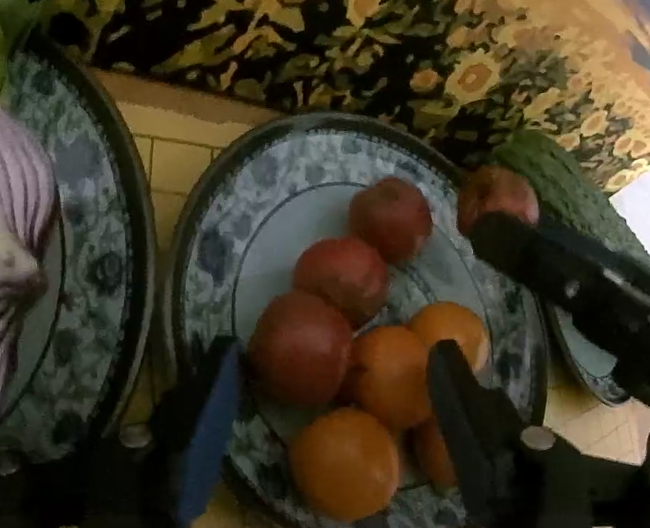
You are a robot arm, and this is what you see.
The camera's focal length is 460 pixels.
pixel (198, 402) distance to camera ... 0.088 m
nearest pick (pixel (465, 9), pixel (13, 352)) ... Pixel (13, 352)
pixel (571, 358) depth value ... 0.226 m
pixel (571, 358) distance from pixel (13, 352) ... 0.253 m
